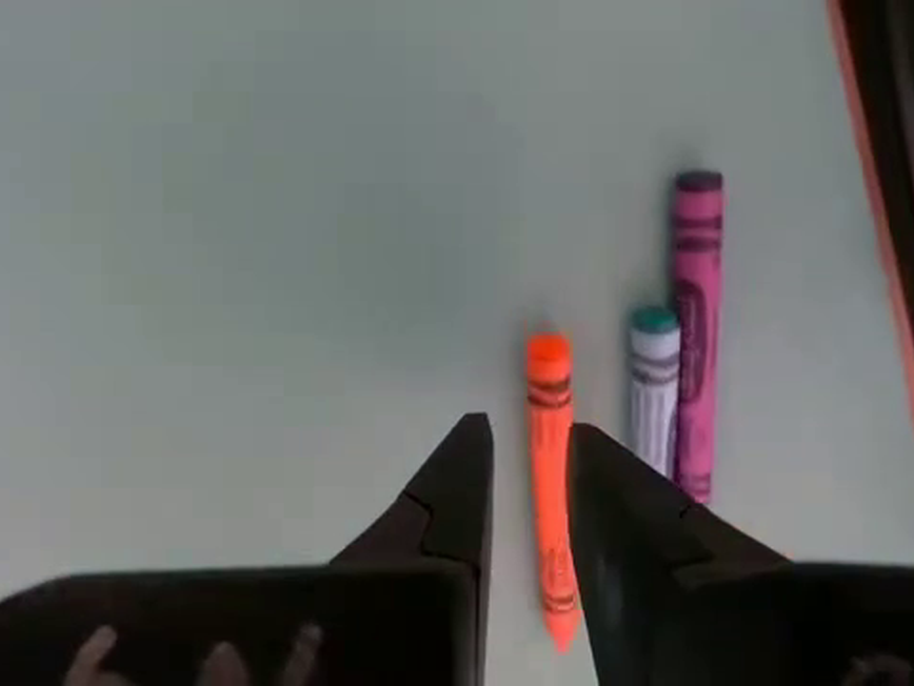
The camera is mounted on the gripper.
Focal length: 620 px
Hey, the gripper's getting a bit close to the purple crayon at 694,326 — which way should it scoot sideways to line up? Return JSON.
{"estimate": "right"}
Determine whether the teal crayon at 654,389 lies to the right or left of the gripper in image coordinates. Return JSON.
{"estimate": "right"}
